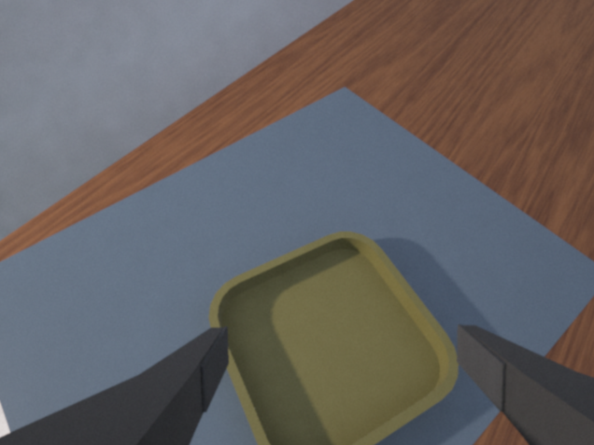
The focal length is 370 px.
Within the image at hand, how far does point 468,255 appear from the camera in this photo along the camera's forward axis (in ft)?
1.192

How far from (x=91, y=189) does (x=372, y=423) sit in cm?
35.9

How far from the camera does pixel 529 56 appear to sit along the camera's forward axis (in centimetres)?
57.2

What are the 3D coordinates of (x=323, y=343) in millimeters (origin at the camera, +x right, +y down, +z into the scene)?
(22, 101, 308)

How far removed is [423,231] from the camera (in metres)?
0.378

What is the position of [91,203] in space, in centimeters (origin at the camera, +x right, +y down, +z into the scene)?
(-21.7, -2.0, 39.1)

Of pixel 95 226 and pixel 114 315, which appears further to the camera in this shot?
pixel 95 226

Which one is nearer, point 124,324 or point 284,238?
point 124,324

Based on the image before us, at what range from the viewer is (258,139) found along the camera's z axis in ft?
1.484

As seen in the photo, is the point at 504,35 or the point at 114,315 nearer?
the point at 114,315

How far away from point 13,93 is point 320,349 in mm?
510

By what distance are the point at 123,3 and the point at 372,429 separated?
2.051 feet

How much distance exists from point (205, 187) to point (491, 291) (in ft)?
1.004

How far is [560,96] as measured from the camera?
1.689 feet

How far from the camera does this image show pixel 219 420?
0.277 metres

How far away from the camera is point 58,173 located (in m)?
0.593

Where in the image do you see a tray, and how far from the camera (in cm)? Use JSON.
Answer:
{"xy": [332, 345], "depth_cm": 30.7}

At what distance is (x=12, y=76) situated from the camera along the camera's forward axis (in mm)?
473
